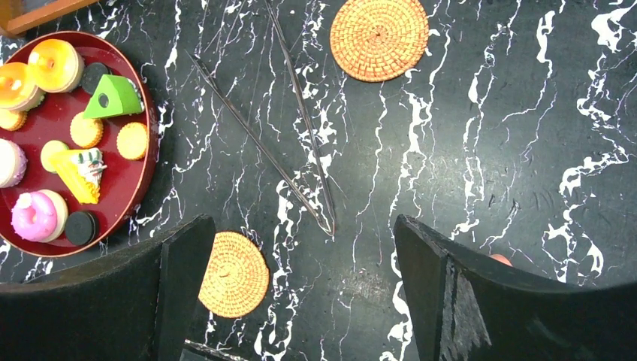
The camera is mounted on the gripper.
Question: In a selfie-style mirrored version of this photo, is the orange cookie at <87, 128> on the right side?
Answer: Yes.

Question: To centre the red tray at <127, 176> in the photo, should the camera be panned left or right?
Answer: Left.

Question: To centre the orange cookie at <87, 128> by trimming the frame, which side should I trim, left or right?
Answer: Right.

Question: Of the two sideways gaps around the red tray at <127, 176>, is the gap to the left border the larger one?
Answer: No.

